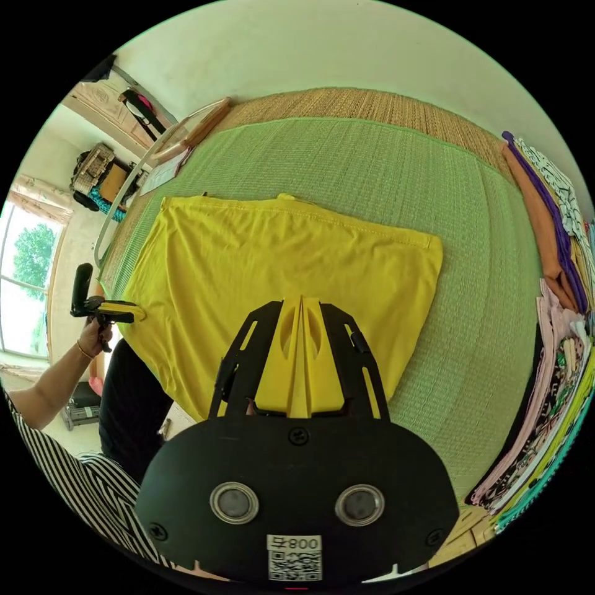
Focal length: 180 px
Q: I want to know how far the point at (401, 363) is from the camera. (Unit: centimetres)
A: 23.2cm.
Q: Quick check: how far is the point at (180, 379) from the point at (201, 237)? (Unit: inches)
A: 13.6in.
